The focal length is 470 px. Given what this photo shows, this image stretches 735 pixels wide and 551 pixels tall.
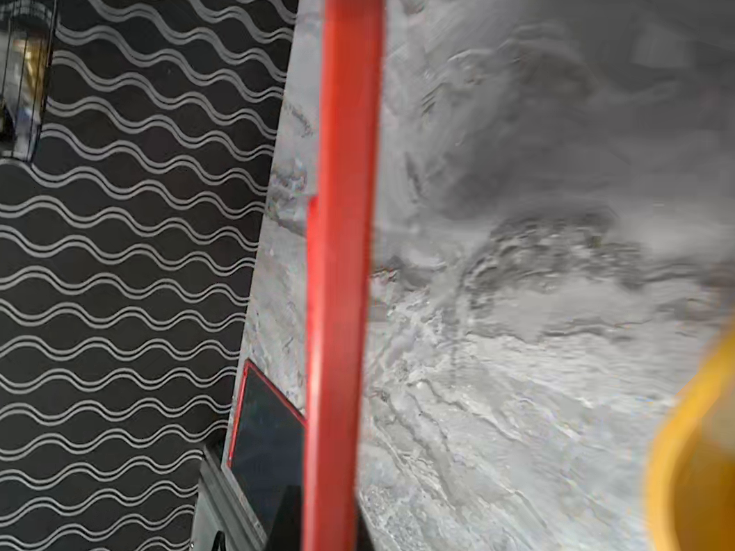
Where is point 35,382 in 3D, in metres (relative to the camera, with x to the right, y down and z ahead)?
(-0.425, 0.127, 0.567)

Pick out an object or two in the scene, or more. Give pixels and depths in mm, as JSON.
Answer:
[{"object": "tablet", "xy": [267, 444], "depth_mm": 567}]

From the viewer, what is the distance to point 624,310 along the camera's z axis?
0.854 ft

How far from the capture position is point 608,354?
26.5 cm

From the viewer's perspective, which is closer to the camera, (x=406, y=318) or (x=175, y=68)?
(x=406, y=318)

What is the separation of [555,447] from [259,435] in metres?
0.40

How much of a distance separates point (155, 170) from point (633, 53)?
551 millimetres

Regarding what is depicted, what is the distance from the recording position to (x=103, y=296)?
596mm

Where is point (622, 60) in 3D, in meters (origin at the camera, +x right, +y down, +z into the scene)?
(0.142, -0.113, 0.271)

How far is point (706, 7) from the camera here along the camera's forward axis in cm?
24.1

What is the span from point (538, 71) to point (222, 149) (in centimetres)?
47.1

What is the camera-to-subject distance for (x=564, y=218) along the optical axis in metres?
0.29

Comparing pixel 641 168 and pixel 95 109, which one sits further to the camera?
pixel 95 109

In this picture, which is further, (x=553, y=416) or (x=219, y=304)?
(x=219, y=304)

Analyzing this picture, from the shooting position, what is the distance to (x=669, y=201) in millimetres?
247

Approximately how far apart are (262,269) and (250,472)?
0.796 ft

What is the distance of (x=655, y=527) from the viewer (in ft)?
0.58

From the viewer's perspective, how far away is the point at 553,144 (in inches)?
11.80
